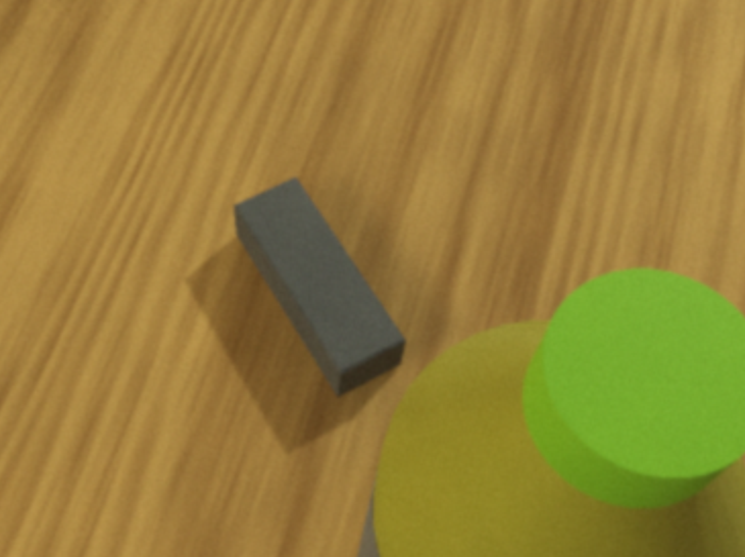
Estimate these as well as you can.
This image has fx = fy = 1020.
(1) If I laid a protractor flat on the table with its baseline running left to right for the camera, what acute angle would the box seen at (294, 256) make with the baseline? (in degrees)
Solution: 59
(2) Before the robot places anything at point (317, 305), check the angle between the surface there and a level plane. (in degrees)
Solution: 0
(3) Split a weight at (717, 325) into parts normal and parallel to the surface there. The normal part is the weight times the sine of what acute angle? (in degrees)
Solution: 90
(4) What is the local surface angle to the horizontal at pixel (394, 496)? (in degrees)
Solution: 59
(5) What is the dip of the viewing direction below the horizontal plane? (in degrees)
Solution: 60
